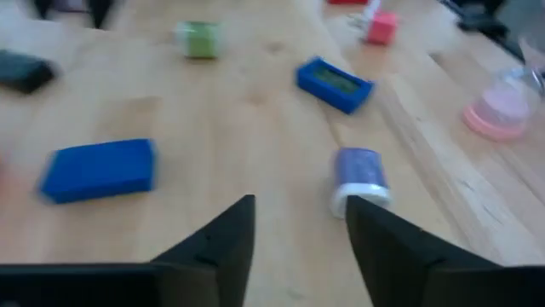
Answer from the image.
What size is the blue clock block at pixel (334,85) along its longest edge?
6.5 centimetres or so.
